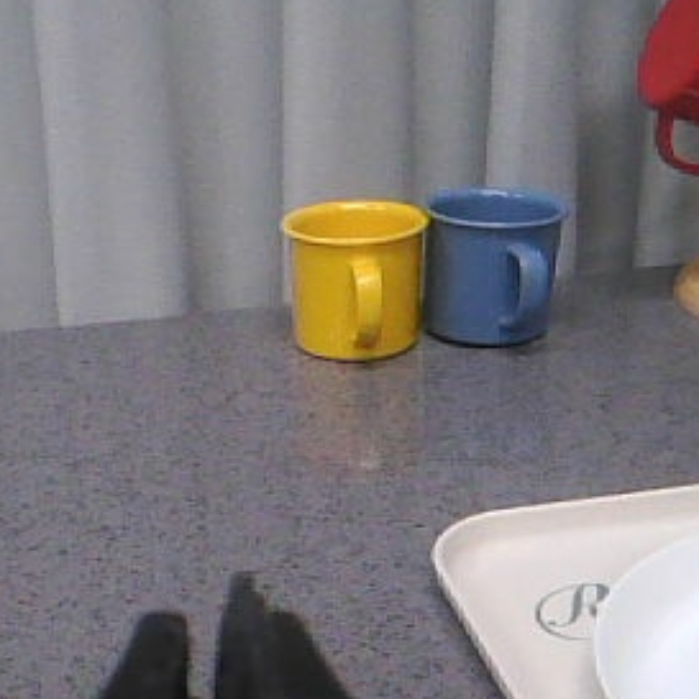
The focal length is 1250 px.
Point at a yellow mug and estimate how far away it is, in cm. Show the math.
Pixel: (357, 252)
Endpoints: (293, 280), (421, 280)
Size in the image = 421 − 293 = 128 px
Physical size ≈ 6.7 cm
Depth = focal length × physical size ÷ size in the image = 1250 × 6.7 ÷ 128 = 65.4 cm
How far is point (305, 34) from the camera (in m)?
0.69
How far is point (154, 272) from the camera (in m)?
0.74
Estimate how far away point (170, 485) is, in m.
0.54
